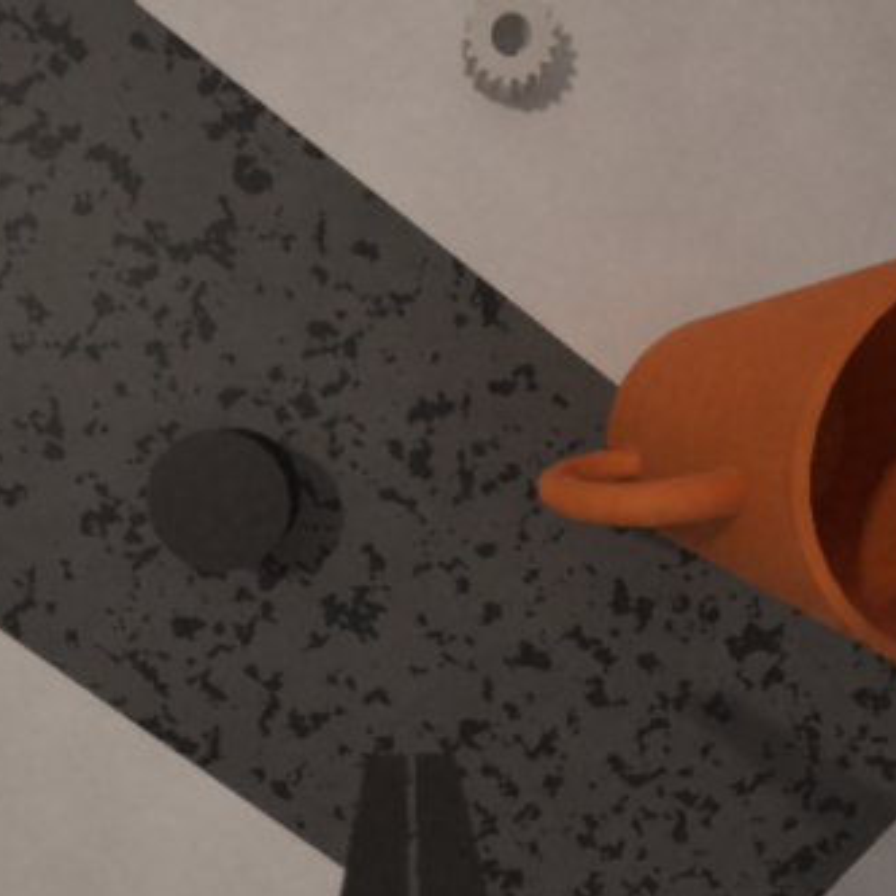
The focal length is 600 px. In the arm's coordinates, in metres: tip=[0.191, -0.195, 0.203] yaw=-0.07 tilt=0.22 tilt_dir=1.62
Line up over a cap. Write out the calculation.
Cap: at (222, 497)
Spot straight below the gripper: (416, 561)
Gap right in the picture ~ -0.065 m
Gap up in the picture ~ 0.029 m
Picture right, in the arm's axes = (cos(yaw), sin(yaw)) = (cos(-0.07), sin(-0.07)) = (0.998, -0.070)
Picture up, in the arm's axes = (-sin(yaw), cos(yaw)) = (0.070, 0.998)
Move = gap right * picture right + gap up * picture up = -0.065 * (0.998, -0.070) + 0.029 * (0.070, 0.998) = (-0.063, 0.033) m
Target = tip + move = (0.191, -0.195) + (-0.063, 0.033) = (0.128, -0.162) m
Length of the move = sqrt((-0.063)**2 + 0.033**2) = 0.071 m
Lined up before the move (within 0.02 m)? 0.071 >= 0.02, so no
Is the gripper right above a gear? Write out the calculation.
Gear: at (519, 25)
Spot straight below the gripper: (416, 561)
Gap right in the picture ~ 0.037 m
Gap up in the picture ~ 0.182 m
Picture right, in the arm's axes = (cos(yaw), sin(yaw)) = (cos(-0.07), sin(-0.07)) = (0.998, -0.070)
Picture up, in the arm's axes = (-sin(yaw), cos(yaw)) = (0.070, 0.998)
Move = gap right * picture right + gap up * picture up = 0.037 * (0.998, -0.070) + 0.182 * (0.070, 0.998) = (0.050, 0.179) m
Target = tip + move = (0.191, -0.195) + (0.050, 0.179) = (0.241, -0.016) m
Length of the move = sqrt(0.050**2 + 0.179**2) = 0.186 m
Lined up (within 0.02 m)? 0.186 >= 0.02, so no
